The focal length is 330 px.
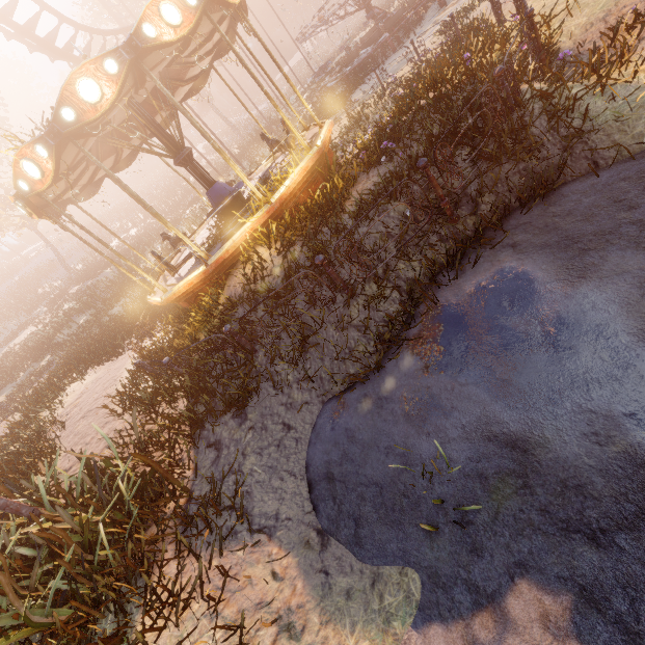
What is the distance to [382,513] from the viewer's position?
11.2 feet

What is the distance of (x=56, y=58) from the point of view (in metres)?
15.9

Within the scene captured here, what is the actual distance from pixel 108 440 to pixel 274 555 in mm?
3787

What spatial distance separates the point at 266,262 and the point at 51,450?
21.1 feet

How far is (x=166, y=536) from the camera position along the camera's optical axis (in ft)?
14.0

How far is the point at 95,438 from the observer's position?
7.34 metres

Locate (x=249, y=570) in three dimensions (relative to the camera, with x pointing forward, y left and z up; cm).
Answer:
(354, 77, -262)

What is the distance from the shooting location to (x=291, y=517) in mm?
3981

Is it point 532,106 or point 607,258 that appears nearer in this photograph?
point 607,258

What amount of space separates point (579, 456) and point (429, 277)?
3.10m

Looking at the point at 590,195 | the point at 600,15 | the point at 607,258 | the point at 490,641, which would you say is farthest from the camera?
the point at 600,15

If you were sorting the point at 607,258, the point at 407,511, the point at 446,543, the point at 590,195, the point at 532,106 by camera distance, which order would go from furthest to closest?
the point at 532,106 > the point at 590,195 > the point at 607,258 > the point at 407,511 > the point at 446,543

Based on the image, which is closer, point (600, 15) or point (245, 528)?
point (245, 528)

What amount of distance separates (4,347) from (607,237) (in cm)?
3715

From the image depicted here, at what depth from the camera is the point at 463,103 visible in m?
6.23

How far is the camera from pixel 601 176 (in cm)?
427

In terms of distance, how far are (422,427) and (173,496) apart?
363 cm

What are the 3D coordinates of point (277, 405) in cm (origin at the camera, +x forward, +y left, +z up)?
(528, 71, -131)

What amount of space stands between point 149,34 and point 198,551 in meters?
8.08

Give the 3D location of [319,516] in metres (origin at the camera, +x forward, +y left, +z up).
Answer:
(3.88, 0.04, -2.25)

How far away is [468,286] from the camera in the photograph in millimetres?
4592

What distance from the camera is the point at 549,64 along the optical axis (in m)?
6.15

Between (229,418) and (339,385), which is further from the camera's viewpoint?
(229,418)
